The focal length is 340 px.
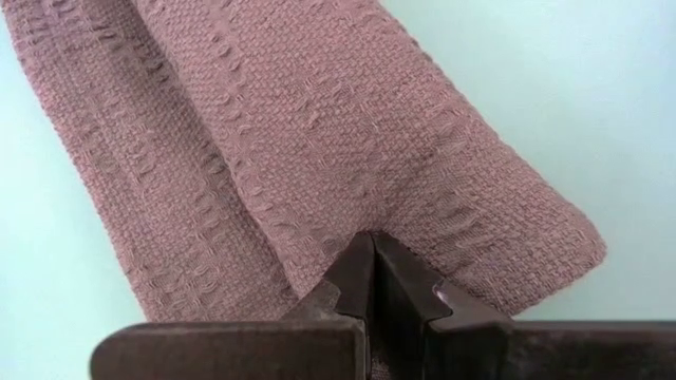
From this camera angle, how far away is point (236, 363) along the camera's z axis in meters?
0.036

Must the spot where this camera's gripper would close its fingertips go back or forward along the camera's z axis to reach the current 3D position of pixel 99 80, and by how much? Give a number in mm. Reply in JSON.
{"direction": "forward", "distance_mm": 28}

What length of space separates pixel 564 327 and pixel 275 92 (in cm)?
9.9

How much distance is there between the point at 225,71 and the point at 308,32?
0.032 m

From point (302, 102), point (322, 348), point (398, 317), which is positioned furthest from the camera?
point (302, 102)

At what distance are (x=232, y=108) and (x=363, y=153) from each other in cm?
4.9

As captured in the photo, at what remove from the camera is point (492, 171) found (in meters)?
0.095

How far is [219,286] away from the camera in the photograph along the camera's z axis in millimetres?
127

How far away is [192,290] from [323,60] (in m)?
0.095

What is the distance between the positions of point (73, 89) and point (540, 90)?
18.0cm

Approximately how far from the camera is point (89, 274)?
151 mm

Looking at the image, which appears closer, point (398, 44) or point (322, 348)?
point (322, 348)

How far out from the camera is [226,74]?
0.116 m

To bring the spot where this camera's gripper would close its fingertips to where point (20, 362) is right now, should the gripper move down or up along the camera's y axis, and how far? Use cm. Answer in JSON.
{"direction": "down", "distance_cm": 5.7}

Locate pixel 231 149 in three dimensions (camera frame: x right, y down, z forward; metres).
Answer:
(-0.038, -0.015, 0.117)

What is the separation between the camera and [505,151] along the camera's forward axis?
0.316 feet

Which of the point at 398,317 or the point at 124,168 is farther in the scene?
the point at 124,168

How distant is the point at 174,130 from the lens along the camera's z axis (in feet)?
0.446

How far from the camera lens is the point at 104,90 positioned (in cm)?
13.7

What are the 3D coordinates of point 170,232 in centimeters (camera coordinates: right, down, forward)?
(-6.5, 1.5, 13.1)

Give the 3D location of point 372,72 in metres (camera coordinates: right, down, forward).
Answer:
(0.009, -0.036, 0.103)

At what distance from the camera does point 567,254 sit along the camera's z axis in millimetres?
89

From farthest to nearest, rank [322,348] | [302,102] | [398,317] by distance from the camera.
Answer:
[302,102], [398,317], [322,348]

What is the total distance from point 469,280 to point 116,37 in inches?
6.36

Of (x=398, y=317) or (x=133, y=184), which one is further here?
(x=133, y=184)

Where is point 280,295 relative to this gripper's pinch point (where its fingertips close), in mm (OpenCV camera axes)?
(-32, 18, 15)

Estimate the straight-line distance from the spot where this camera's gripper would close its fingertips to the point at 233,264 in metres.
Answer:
0.054
